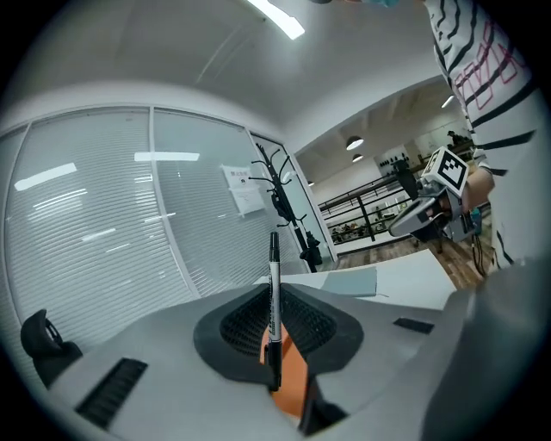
Q: Give me the depth of the black pen at column 273, row 284. I need it in meters. Answer in a sentence.
A: Its depth is about 0.11 metres.
Q: Give me the depth of point column 221, row 103. I need it in meters. Answer in a sentence.
A: Its depth is about 1.33 metres.
Q: Give me the depth of point column 271, row 143. I need it in meters. Answer in a sentence.
A: Its depth is about 2.02 metres.
Q: Give me the depth of point column 235, row 214. I need it in meters. Answer in a sentence.
A: Its depth is about 1.00 metres.
Q: Give me the depth of point column 250, row 138. I need it in meters. Answer in a sentence.
A: Its depth is about 1.48 metres.
Q: Give me the depth of point column 303, row 247. I need it in meters. Answer in a sentence.
A: Its depth is about 1.06 metres.
Q: Point column 310, row 143: more than 3 metres from the lens or not? True or false?
A: False.
Q: Camera-to-point column 281, row 257 range (meters)? Tell me briefly.
A: Approximately 1.23 metres.
